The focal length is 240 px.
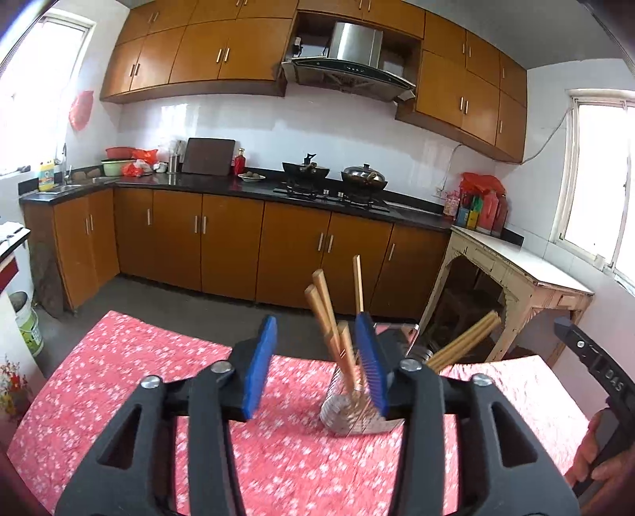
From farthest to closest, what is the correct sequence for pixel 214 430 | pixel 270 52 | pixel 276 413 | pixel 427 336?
pixel 427 336 > pixel 270 52 > pixel 276 413 > pixel 214 430

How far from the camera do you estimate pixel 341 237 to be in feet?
4.643

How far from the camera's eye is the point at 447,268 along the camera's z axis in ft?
4.604

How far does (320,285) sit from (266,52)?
5.454ft

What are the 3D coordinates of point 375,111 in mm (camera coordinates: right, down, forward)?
(460, -1152, 1642)

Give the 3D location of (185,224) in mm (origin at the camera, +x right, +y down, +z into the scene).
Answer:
(-809, -203, 1344)

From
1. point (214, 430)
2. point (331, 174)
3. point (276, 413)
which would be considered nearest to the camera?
point (214, 430)

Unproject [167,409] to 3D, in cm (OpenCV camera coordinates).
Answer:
(-5.2, 5.3, 6.2)

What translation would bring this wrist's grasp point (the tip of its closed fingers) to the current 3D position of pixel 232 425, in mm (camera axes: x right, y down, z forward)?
(-122, 209, 148)

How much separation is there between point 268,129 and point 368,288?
138.5 cm

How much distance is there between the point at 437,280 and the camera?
146.9cm

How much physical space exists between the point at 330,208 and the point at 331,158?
649 mm

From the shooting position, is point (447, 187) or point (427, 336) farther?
point (447, 187)

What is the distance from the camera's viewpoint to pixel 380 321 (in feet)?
5.485

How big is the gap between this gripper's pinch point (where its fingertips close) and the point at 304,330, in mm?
1404

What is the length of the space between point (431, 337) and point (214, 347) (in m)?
1.443

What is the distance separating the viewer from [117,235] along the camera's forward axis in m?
1.349

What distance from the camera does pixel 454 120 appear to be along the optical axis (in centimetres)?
132.2

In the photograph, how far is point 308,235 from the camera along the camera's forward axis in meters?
1.404

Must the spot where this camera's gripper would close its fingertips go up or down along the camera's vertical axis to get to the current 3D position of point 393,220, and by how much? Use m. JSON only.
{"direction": "up", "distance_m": 0.253}

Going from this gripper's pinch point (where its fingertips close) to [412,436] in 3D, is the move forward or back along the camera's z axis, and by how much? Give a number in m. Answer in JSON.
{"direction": "back", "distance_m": 0.081}

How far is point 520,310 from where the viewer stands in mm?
725

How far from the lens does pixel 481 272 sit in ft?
4.985

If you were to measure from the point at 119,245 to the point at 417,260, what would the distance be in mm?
2117

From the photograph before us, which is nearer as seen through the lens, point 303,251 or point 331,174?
point 303,251

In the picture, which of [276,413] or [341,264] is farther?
[341,264]

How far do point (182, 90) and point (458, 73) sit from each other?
207.7cm
